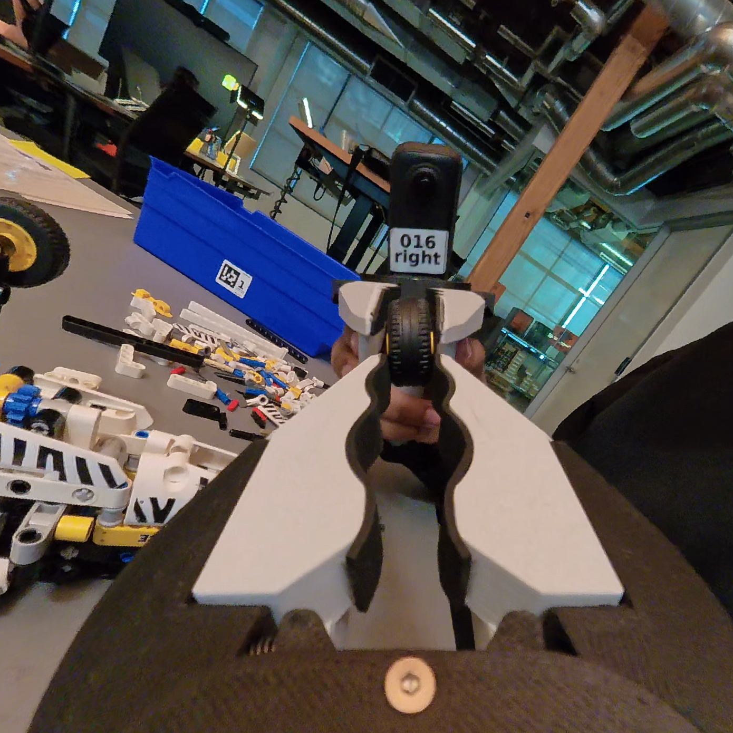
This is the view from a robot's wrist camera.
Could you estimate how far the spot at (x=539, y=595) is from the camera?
The depth is 5.9 centimeters.

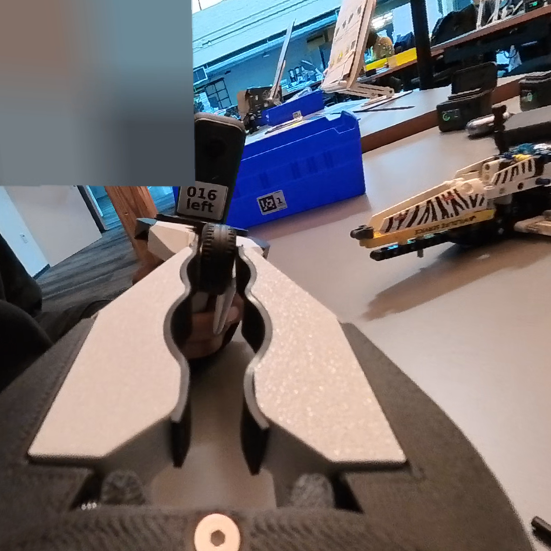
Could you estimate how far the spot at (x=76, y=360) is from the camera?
The depth is 7.6 centimeters.

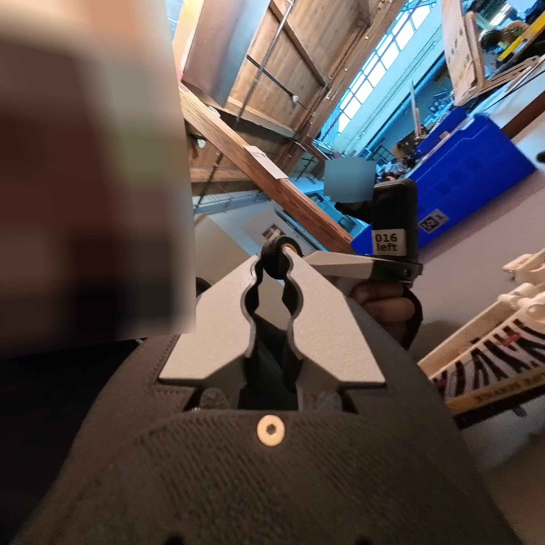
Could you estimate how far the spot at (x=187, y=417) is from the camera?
The depth is 5.2 centimeters.

